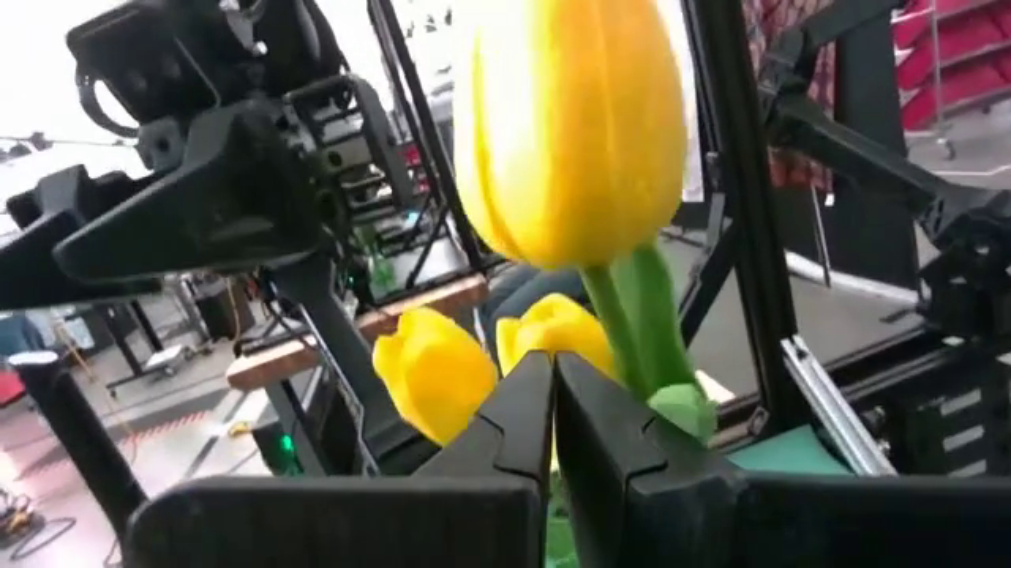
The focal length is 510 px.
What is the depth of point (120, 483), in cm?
214.4
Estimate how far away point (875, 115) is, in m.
2.122
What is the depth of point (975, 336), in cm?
52.6
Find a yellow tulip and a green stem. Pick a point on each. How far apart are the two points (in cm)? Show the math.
Yellow tulip: pixel (433, 363), depth ~ 15.4 cm
Green stem: pixel (597, 283), depth ~ 11.0 cm
Difference in the image plane ~ 4.8 cm
Depth difference = 15.4 - 11.0 = 4.4 cm
Straight-line distance = sqrt(difference in the image plane**2 + depth difference**2) = sqrt(4.8**2 + 4.4**2) = 6.5 cm
